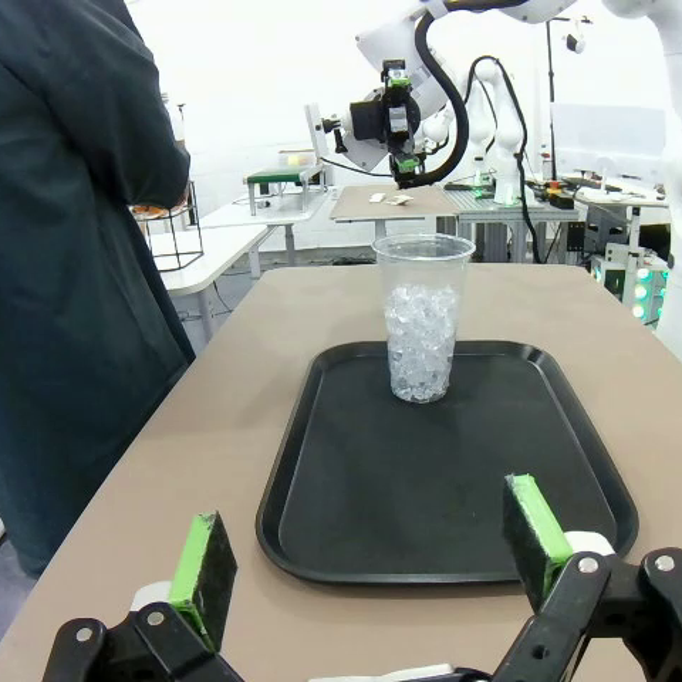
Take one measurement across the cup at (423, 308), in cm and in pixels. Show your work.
True span: about 15.9 cm
Endpoints: (423, 235), (423, 402)
Span in pixels = 402 - 235 = 167 px
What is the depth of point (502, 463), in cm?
39.7
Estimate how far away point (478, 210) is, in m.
2.230
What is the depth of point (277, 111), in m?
3.454
